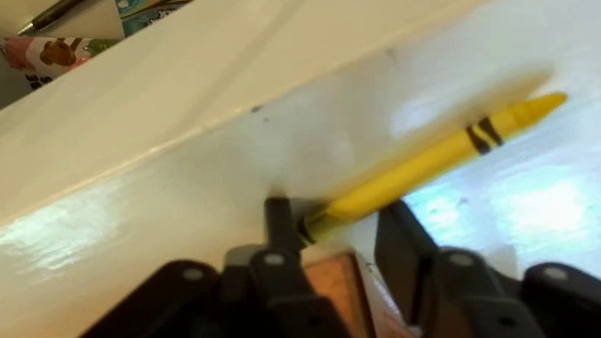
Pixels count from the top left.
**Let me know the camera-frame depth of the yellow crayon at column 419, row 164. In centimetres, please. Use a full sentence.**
Measured from the camera, the yellow crayon at column 419, row 164 is 15.9 cm away.

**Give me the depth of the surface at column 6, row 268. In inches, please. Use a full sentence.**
In this image, the depth of the surface at column 6, row 268 is roughly 6.9 in.

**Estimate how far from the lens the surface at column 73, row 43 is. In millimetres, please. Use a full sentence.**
Looking through the camera, the surface at column 73, row 43 is about 531 mm away.

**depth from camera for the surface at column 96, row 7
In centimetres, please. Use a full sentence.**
The surface at column 96, row 7 sits 52.4 cm from the camera.

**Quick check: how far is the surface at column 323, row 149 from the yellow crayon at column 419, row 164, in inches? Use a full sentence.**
The 3D distance between the surface at column 323, row 149 and the yellow crayon at column 419, row 164 comes to 1.1 in.

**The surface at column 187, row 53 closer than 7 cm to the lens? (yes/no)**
no

